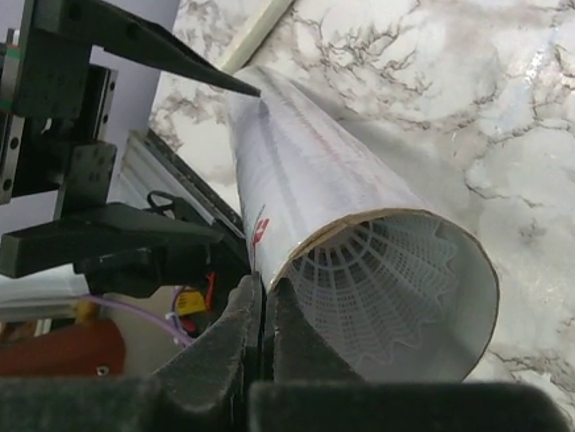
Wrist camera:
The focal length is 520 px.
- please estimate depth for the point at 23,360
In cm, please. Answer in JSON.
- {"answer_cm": 69.1}
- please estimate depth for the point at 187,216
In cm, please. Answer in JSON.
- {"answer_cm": 62.9}
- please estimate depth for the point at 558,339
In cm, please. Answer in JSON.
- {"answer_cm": 30.1}
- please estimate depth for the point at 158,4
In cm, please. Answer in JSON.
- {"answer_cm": 71.9}
